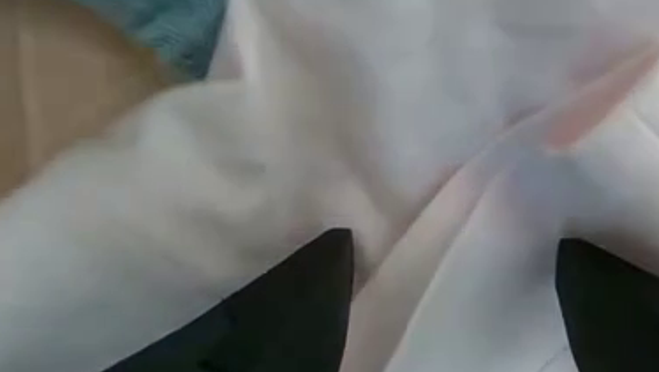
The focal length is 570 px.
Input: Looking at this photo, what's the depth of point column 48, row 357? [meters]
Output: It's 0.107 meters away.
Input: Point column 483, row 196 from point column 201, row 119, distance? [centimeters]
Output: approx 5.2 centimeters
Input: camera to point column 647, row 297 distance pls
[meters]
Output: Its depth is about 0.071 meters.
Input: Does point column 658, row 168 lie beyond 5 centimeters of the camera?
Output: yes
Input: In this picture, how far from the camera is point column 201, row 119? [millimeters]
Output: 104 millimeters or so.
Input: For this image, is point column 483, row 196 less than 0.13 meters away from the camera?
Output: yes
